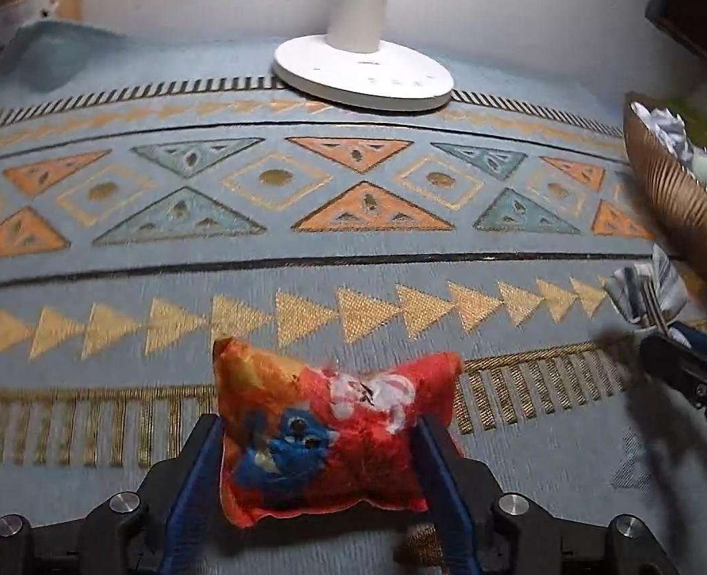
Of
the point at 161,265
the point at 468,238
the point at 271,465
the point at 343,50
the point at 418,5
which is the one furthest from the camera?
the point at 418,5

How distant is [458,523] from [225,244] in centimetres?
15.1

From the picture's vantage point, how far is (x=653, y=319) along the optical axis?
0.162 meters

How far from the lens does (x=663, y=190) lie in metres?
0.229

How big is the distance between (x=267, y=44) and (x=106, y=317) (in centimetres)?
33.3

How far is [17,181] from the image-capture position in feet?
0.629

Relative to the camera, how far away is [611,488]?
5.26 inches

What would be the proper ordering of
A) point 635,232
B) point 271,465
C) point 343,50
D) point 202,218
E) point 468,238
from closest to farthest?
1. point 271,465
2. point 202,218
3. point 468,238
4. point 635,232
5. point 343,50

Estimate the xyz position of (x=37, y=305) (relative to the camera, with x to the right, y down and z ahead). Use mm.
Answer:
(-137, 5, 143)

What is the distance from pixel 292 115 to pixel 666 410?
0.952ft

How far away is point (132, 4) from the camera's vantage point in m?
0.294

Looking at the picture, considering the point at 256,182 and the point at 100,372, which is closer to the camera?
the point at 100,372

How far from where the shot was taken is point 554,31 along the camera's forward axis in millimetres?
400

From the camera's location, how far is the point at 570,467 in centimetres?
13.9

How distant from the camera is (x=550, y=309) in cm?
19.1

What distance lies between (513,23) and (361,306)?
0.430 m

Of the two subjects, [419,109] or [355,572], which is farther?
[419,109]

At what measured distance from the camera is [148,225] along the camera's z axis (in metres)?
0.182

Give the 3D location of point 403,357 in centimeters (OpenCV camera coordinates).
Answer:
(2.0, 2.7, 15.9)

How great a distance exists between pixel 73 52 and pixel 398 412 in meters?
0.390

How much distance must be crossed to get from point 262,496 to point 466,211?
0.185 metres

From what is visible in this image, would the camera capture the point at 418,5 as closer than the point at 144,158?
No

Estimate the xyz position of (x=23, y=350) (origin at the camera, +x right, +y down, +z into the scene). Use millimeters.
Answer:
(-134, 23, 128)
